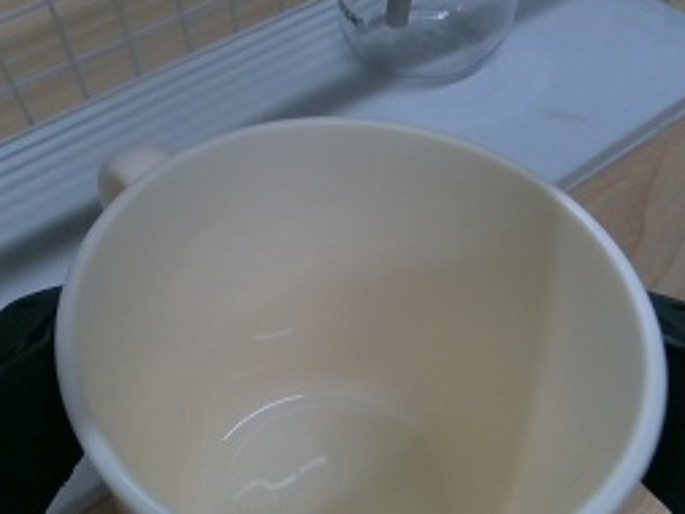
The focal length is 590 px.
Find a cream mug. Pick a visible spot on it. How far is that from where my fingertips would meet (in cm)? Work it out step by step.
Where the fingertips would meet: pixel (331, 318), depth: about 11.4 cm
Cream mug: pixel (358, 361), depth: about 13.9 cm
Forward = object depth - fingertip depth = 13.9 - 11.4 = 2.5 cm
Right of the fingertips: about 0.9 cm
Down from the fingertips: about 1.2 cm
Distance = sqrt(forward^2 + right^2 + down^2) = sqrt(2.5^2 + 0.9^2 + 1.2^2) = 2.9 cm
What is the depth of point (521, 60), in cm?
24.6
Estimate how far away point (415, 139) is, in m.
0.099
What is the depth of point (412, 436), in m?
0.136
